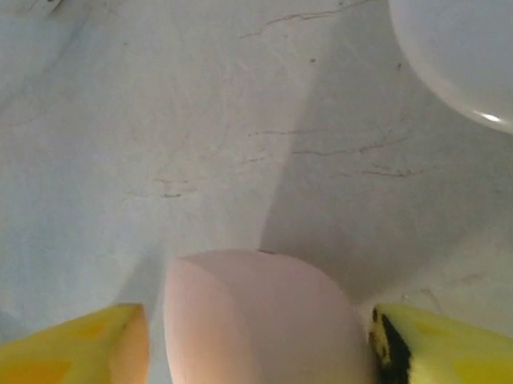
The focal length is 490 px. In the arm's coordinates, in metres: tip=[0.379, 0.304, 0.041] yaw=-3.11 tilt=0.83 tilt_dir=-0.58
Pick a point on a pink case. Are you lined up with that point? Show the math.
Pink case: pixel (262, 348)
Spot straight below the gripper: (257, 329)
Gap right in the picture ≈ 0.004 m
Gap up in the picture ≈ -0.001 m
Picture right, in the arm's axes = (cos(yaw), sin(yaw)) = (cos(-3.11), sin(-3.11)) = (-1.000, -0.032)
Picture up, in the arm's axes = (-sin(yaw), cos(yaw)) = (0.032, -1.000)
Move = gap right × picture right + gap up × picture up = 0.004 × (-1.000, -0.032) + (-0.001) × (0.032, -1.000) = (-0.004, 0.001) m
Target = tip + move = (0.379, 0.304) + (-0.004, 0.001) = (0.375, 0.305) m
Length of the move = √((-0.004)² + 0.001²) = 0.004 m
Lined up (within 0.02 m)? 0.004 < 0.02, so yes
